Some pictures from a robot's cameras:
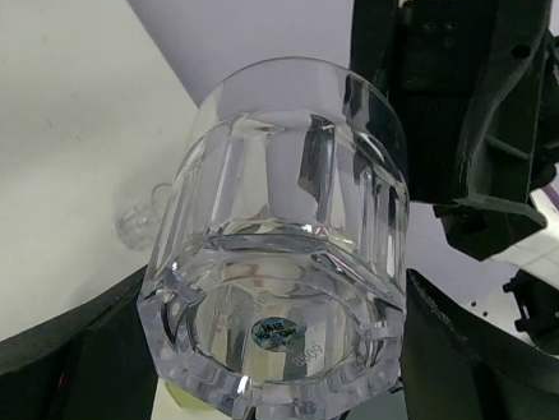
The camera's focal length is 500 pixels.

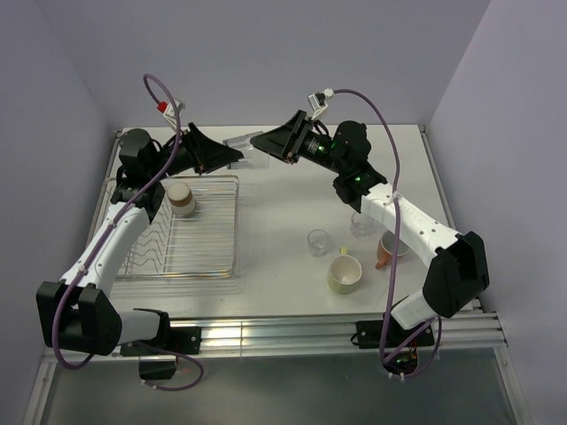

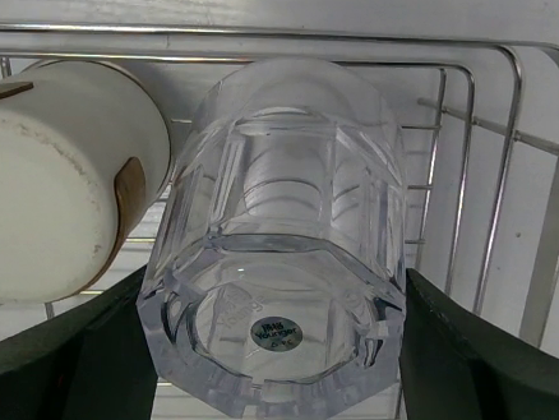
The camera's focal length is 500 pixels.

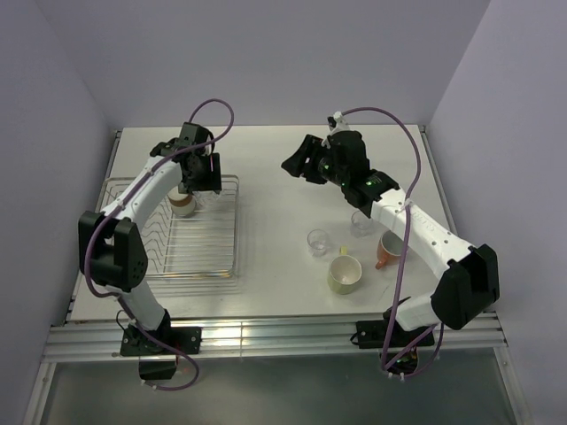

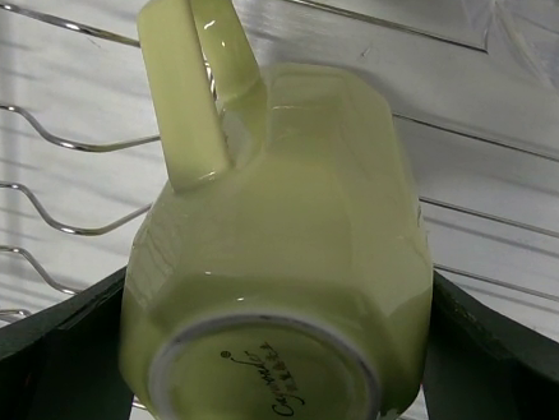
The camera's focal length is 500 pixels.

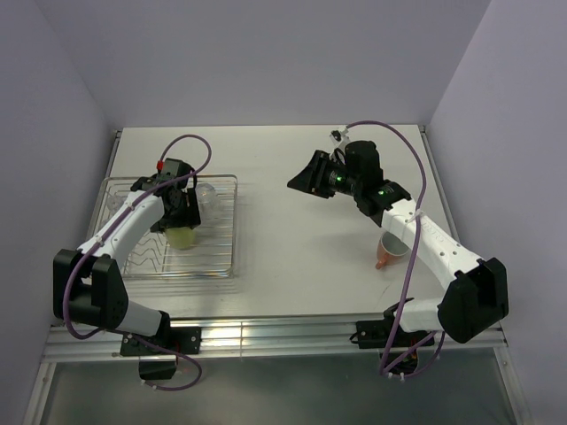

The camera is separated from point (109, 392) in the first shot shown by 3.9 inches.
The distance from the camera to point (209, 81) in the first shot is 33.6 inches.
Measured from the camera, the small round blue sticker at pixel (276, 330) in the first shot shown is 4.7 inches away.
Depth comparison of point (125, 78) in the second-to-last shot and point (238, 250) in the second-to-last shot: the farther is point (125, 78) in the second-to-last shot.
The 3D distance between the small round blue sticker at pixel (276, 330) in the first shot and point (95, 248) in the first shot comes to 18.4 inches.
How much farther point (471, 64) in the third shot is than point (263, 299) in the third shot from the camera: 5.1 inches.
